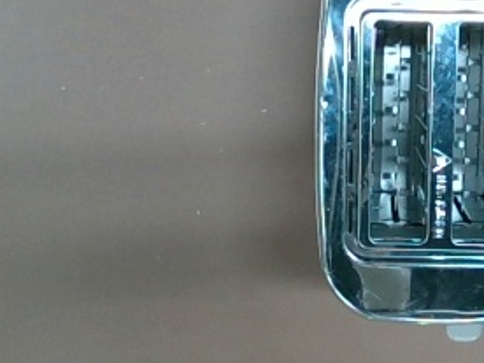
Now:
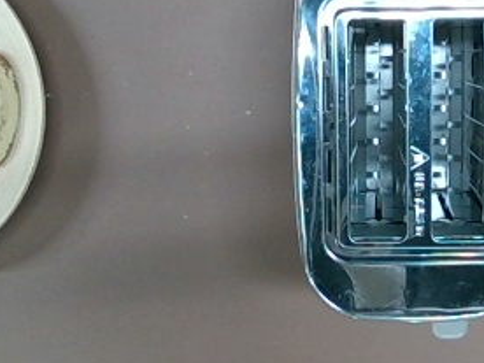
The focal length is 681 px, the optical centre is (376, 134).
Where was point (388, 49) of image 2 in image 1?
[406, 51]
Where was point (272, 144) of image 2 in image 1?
[288, 143]
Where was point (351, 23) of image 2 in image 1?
[377, 24]
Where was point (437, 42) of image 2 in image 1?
[460, 46]
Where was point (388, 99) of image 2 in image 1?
[405, 100]
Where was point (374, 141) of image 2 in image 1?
[392, 142]
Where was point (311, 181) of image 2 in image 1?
[332, 181]
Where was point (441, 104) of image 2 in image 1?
[460, 107]
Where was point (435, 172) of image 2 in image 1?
[454, 175]
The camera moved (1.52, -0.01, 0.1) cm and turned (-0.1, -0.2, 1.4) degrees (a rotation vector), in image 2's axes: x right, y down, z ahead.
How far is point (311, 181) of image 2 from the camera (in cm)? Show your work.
Same point in image 1: (332, 181)
Lens distortion: small
Corrected for the turn = (332, 181) rotated by (0.1, 0.2, -1.4) degrees = (336, 181)
Shift in x = 336 - 311 = 25 px
Pixels from centre = 336 - 376 = -40 px
Depth = (focal length × move right - pixels from centre × move ahead) / shift = (681 × 1.52 - (-40) × 0.1) / 25 = (1035.12 - (-4)) / 25 = 1039.12 / 25 = 41.6 cm
